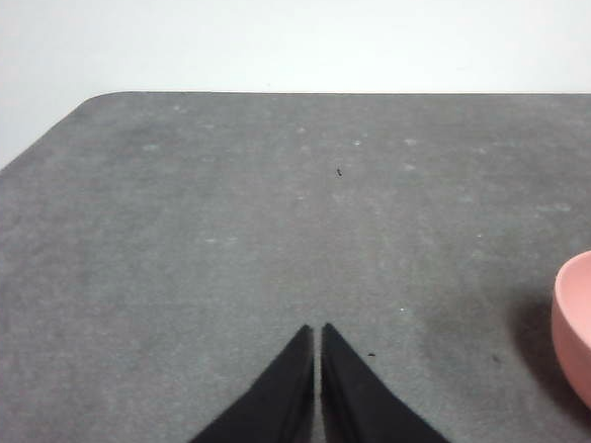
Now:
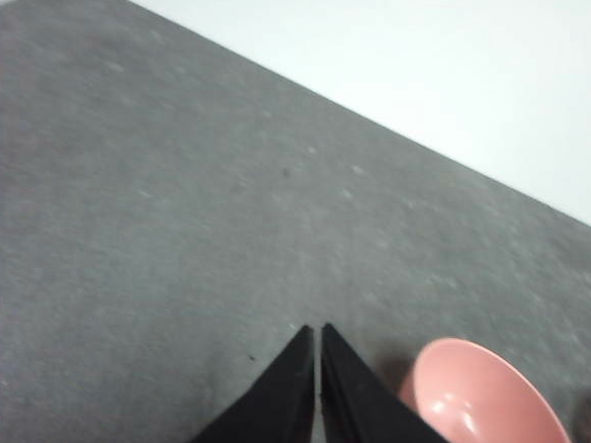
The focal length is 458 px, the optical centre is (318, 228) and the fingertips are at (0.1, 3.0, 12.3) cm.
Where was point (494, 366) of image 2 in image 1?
out of view
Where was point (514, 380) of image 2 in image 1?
out of view
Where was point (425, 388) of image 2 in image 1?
[581, 320]
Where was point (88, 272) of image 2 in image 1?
[182, 327]
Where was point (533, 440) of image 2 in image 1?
out of view
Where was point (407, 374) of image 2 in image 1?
[553, 314]
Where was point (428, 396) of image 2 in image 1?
[590, 327]
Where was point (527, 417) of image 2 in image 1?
out of view
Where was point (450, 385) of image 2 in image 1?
out of view
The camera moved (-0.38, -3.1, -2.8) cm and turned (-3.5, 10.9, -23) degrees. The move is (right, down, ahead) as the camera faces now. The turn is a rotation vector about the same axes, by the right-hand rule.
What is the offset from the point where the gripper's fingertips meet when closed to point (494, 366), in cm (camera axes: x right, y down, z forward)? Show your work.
Same point in image 1: out of view, so can't triangulate
Estimated depth ≈ 32.5 cm
Right of the camera = (x − centre x) × depth / focal length = (494 − 318) × 32.5 / 458 = 12.5 cm
Down from the camera = (y − centre y) × depth / focal length = (366 − 228) × 32.5 / 458 = 9.8 cm
From the fingertips = (right, down, depth) − fingertips = (12.5, 9.8, 32.5) − (0.1, 3.0, 12.3) = (12.4, 6.8, 20.2) cm
Between the fingers? no
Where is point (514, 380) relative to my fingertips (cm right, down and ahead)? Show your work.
Same point in image 1: out of view, so can't triangulate
Estimated depth ≈ 32.2 cm
Right of the camera = (x − centre x) × depth / focal length = (514 − 318) × 32.2 / 458 = 13.8 cm
Down from the camera = (y − centre y) × depth / focal length = (380 − 228) × 32.2 / 458 = 10.7 cm
From the fingertips = (right, down, depth) − fingertips = (13.8, 10.7, 32.2) − (0.1, 3.0, 12.3) = (13.7, 7.7, 19.9) cm
Between the fingers? no
